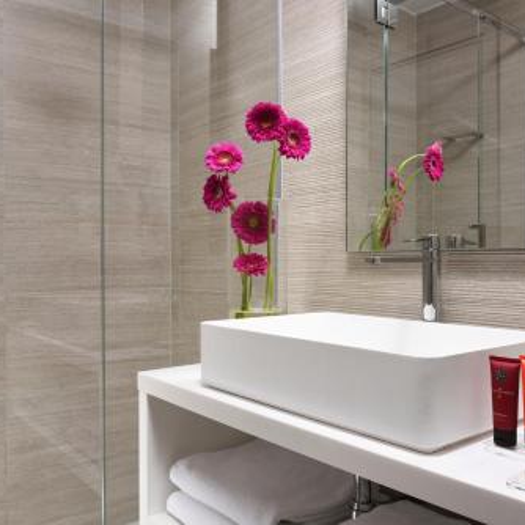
Prompt: Could you tell me how long the red toiletry tube at (505, 398) is in the real world? [mm]
Response: 131 mm.

